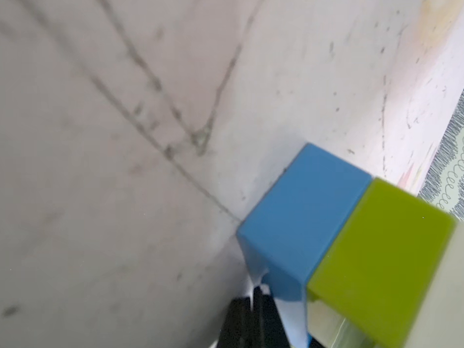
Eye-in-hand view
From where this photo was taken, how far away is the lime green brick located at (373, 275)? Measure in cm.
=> roughly 6.8 centimetres
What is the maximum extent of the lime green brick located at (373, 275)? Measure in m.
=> roughly 0.031 metres
